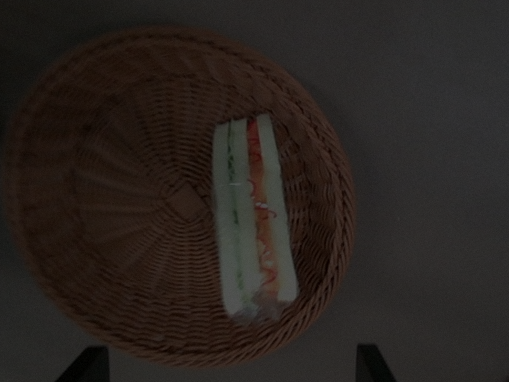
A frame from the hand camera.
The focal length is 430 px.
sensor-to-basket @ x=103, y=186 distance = 392 millimeters
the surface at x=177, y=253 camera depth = 402 millimeters
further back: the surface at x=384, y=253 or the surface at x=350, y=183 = the surface at x=384, y=253
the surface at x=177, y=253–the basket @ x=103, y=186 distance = 89 millimeters
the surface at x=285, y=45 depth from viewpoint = 347 millimeters
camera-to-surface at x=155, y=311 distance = 415 millimeters
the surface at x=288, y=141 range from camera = 354 millimeters
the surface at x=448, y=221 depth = 370 millimeters
